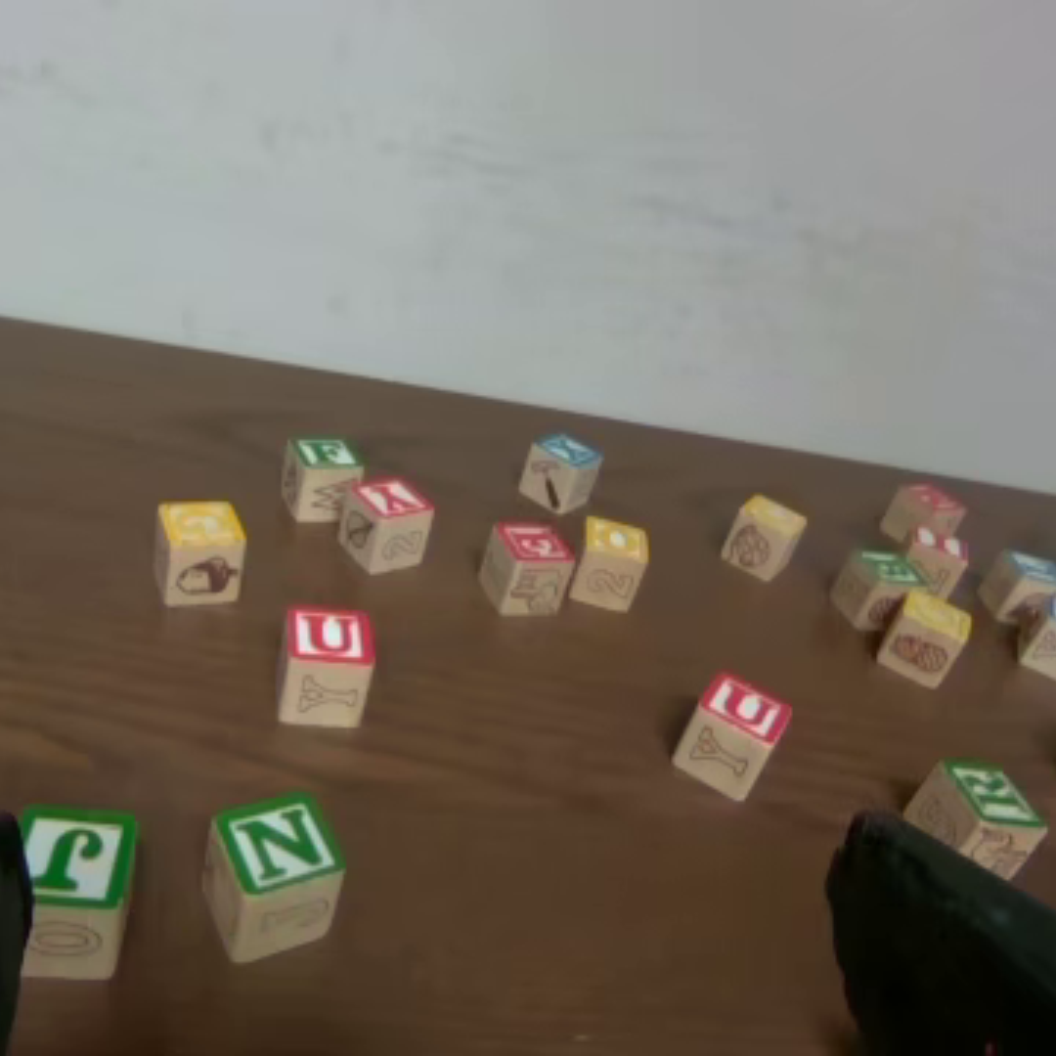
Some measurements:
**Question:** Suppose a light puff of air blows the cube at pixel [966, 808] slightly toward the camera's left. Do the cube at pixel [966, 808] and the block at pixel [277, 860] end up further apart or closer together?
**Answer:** closer together

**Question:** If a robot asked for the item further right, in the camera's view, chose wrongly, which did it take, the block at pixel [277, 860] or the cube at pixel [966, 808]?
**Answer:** the block

